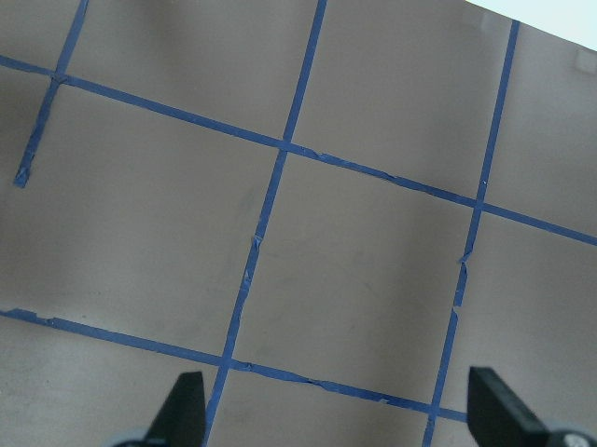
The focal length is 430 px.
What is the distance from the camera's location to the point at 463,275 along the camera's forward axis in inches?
19.69

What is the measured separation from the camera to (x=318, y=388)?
1.522ft

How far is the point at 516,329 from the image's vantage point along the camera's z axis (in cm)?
50.6

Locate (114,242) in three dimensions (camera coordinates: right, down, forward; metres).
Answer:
(-0.194, 0.022, 0.441)

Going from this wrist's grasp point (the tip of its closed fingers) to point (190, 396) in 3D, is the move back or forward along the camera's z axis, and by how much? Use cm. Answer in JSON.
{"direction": "back", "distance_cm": 3.0}

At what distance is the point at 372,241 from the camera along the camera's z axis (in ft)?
1.59

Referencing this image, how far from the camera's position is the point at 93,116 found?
44.7cm

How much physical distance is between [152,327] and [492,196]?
411 mm

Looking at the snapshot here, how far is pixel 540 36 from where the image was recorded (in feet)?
1.77

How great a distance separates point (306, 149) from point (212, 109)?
0.364 feet

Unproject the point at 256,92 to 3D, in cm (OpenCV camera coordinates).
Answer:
(-5.3, -14.2, 47.6)

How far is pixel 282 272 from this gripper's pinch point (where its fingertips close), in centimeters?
30.9

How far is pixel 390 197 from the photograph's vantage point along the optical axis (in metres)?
0.49

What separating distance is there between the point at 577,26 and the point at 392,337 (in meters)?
0.45

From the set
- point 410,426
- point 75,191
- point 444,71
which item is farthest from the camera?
point 444,71

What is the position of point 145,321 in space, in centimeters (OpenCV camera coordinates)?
(-16.1, 10.3, 44.1)

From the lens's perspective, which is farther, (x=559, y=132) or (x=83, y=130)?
(x=559, y=132)

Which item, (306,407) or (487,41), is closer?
(306,407)

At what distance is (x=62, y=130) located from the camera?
0.44 meters

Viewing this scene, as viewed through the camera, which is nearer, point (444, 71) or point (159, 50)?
point (159, 50)

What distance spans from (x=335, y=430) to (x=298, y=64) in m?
0.41

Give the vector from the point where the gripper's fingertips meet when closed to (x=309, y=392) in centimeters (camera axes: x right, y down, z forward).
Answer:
(-0.5, 12.4, 30.2)

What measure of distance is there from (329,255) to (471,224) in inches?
6.85

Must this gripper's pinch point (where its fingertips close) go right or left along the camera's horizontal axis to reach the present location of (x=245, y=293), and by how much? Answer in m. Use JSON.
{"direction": "left", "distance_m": 0.073}

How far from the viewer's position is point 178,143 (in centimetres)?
45.9

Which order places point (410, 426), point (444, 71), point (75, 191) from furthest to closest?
point (444, 71) > point (410, 426) > point (75, 191)

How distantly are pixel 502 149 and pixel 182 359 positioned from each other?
1.434ft
